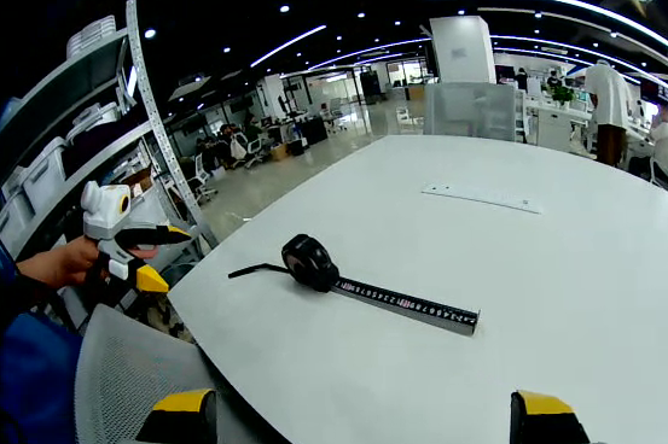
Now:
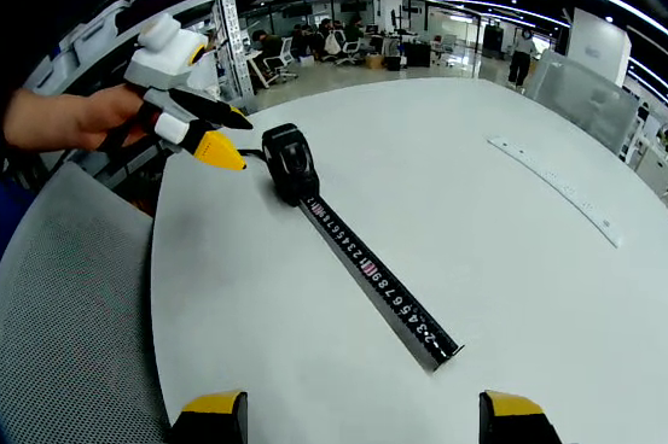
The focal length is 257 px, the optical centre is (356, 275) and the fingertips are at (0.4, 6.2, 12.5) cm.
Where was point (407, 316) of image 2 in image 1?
[442, 315]
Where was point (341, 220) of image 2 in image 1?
[368, 285]
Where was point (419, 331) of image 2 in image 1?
[453, 318]
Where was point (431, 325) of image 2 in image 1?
[457, 311]
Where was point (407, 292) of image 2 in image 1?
[434, 303]
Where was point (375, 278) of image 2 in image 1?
[412, 306]
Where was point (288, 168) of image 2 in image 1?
[318, 266]
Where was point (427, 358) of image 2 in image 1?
[465, 328]
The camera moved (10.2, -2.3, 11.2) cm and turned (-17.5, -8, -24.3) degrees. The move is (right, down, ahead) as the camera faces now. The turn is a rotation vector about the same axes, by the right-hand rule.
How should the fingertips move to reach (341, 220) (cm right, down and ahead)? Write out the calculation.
In image 1: (368, 285)
Lens distortion: small
Corrected for the turn = (368, 285) rotated by (17.5, 8, 24.3) degrees = (416, 219)
Parallax in x = 416 − 341 = 75 px
Pixels from centre = 416 − 356 = 60 px
Depth = (focal length × move right − pixels from centre × move ahead) / parallax = (257 × 10.2 − 60 × 11.2) / 75 = (2621.4 − 672) / 75 = 1949.4 / 75 = 26.0 cm
Right of the camera ≈ -1.6 cm
Down from the camera ≈ -5.7 cm
From the fingertips = (right, down, depth) − fingertips = (-1.6, -5.7, 26.0) − (0.4, 6.2, 12.5) = (-2.0, -11.9, 13.5) cm
Would closing now pinch that exact spot? no
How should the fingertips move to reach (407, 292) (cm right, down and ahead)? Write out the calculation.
In image 1: (434, 303)
Lens distortion: small
Corrected for the turn = (434, 303) rotated by (17.5, 8, 24.3) degrees = (471, 265)
Parallax in x = 471 − 407 = 64 px
Pixels from centre = 471 − 356 = 115 px
Depth = (focal length × move right − pixels from centre × move ahead) / parallax = (257 × 10.2 − 115 × 11.2) / 64 = (2621.4 − 1288) / 64 = 1333.4 / 64 = 20.8 cm
Right of the camera = (x − centre x) × depth / focal length = (407 − 356) × 20.8 / 257 = 4.1 cm
Down from the camera = (y − centre y) × depth / focal length = (292 − 275) × 20.8 / 257 = 1.4 cm
From the fingertips = (right, down, depth) − fingertips = (4.1, 1.4, 20.8) − (0.4, 6.2, 12.5) = (3.7, -4.8, 8.3) cm
Would closing now pinch that exact spot? no
